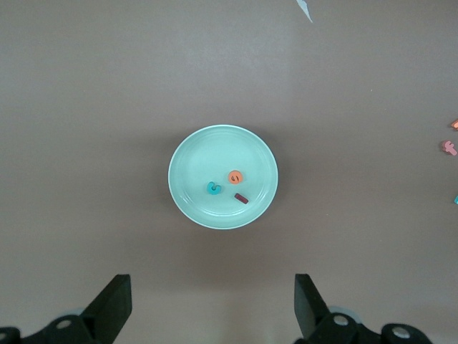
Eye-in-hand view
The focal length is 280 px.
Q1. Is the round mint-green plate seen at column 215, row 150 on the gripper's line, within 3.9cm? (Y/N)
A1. N

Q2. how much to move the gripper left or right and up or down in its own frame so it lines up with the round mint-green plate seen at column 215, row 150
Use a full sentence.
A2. The sideways and vertical offset from the gripper's axis to the round mint-green plate seen at column 215, row 150 is 18mm left and 76mm up.

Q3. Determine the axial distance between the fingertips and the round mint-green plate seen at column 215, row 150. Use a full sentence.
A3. The along-axis distance from the fingertips to the round mint-green plate seen at column 215, row 150 works out to 349mm.

